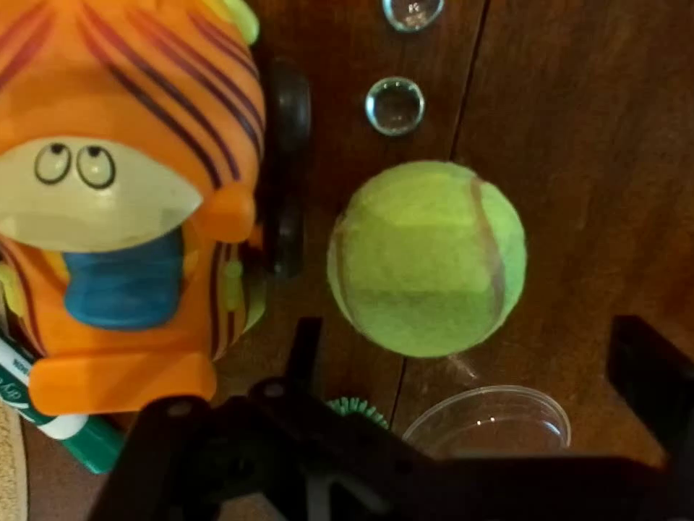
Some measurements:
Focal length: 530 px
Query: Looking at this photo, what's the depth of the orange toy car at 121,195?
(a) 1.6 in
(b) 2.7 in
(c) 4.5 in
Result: c
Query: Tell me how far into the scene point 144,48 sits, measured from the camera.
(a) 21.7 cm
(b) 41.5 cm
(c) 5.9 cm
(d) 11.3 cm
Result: d
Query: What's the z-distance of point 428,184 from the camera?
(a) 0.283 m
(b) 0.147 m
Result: b
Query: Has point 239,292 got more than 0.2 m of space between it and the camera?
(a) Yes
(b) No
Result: b
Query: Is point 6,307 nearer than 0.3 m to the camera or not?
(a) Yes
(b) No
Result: a
